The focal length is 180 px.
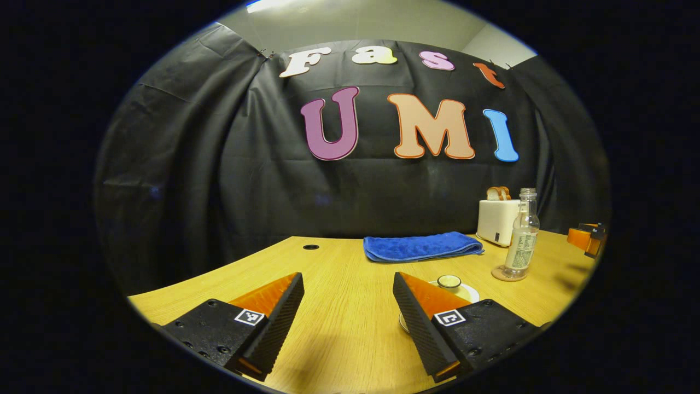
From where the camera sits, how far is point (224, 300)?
0.186 m

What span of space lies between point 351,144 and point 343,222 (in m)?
0.364

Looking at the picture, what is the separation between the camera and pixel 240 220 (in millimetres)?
570

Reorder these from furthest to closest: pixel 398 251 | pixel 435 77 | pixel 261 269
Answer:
pixel 435 77, pixel 398 251, pixel 261 269

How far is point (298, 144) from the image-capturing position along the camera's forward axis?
0.702m

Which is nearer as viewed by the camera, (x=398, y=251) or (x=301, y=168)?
(x=398, y=251)

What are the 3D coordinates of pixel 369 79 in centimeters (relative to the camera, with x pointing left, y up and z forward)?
(-9.5, 65.6, 64.6)

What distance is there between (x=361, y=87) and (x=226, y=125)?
0.611 meters

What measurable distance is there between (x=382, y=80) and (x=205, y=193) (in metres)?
0.916

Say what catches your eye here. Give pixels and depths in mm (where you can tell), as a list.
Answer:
- folded blue towel (421, 246): 478 mm
- bottle (522, 241)

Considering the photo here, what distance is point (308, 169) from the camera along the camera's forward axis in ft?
2.349

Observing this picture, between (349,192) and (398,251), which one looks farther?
(349,192)

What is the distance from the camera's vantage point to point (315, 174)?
0.719 m

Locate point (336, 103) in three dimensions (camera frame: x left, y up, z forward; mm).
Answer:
(53, 455, 622)

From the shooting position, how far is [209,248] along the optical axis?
0.461 meters

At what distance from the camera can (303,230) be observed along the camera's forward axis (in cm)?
75.2

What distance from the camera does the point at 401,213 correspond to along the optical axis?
687 millimetres

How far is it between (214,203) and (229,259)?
0.795 feet
